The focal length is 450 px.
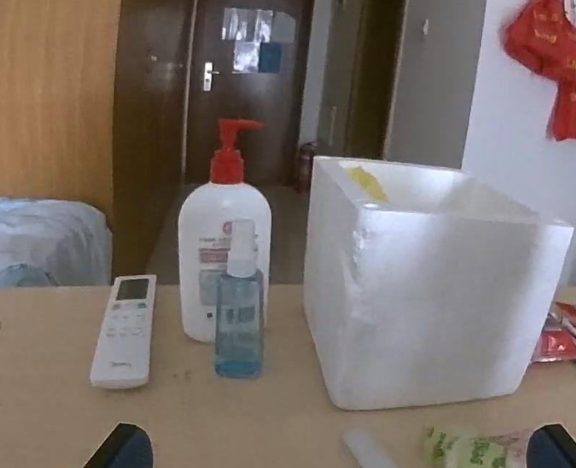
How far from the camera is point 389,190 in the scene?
16.97 inches

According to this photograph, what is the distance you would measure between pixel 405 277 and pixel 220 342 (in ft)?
0.52

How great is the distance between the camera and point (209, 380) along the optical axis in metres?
0.35

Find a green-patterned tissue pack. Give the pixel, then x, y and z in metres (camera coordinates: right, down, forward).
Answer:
(481, 457), at (0.127, 0.146, 0.248)

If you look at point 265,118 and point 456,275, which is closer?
point 456,275

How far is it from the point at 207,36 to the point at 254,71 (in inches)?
21.07

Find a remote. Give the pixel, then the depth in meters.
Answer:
(125,330), 0.378 meters

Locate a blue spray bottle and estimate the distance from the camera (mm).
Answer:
[239, 315], 342 mm

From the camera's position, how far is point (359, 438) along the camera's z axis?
287 mm

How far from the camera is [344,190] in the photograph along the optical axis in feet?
1.02

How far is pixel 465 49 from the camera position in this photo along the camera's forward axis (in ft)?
5.04

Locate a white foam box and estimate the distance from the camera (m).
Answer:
[430, 293], 0.288 m

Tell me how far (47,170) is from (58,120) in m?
0.19

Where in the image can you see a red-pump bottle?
(223, 243)

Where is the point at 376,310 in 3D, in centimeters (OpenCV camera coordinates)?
(5.8, 5.0, 28.9)

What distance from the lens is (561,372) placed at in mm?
375

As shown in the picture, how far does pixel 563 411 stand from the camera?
318mm

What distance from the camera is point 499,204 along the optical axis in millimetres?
370

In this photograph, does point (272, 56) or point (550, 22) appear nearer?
point (550, 22)

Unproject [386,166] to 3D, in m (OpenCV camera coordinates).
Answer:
(0.094, -0.067, 0.425)

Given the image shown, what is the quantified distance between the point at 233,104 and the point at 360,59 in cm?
143.4
